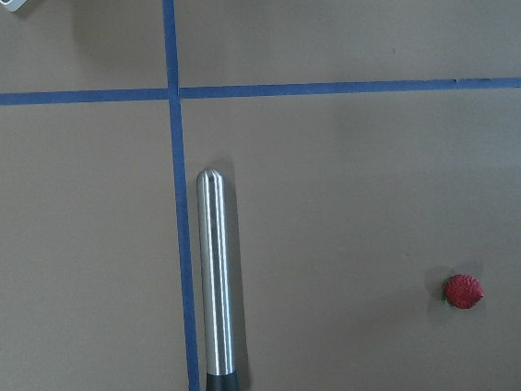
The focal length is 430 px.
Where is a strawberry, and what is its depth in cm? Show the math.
Location: (462, 291)
Endpoints: (462, 274), (462, 309)
Size in the image = 309 - 274 = 35 px
True size: about 3.2 cm
Depth = focal length * true size / size in the image = 430 * 3.2 / 35 = 39.3 cm
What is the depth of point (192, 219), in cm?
37.8
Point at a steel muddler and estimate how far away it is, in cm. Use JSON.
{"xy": [217, 293], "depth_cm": 36.5}
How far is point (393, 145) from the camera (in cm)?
40.1
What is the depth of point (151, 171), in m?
0.37
